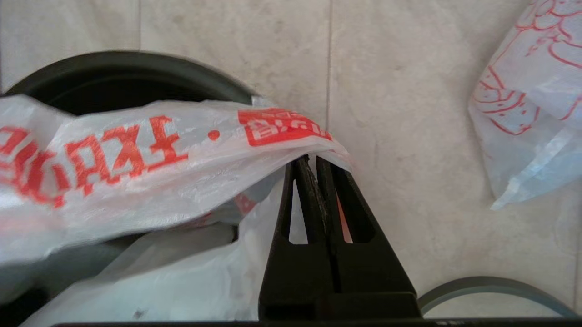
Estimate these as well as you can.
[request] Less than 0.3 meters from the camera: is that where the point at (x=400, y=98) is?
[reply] No
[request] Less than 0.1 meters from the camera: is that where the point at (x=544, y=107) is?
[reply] No
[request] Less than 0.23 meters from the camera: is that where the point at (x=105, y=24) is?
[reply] No
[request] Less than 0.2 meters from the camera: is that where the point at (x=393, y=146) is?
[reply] No
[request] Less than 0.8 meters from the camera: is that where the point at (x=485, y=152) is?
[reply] Yes
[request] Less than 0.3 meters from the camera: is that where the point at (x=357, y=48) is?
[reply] No
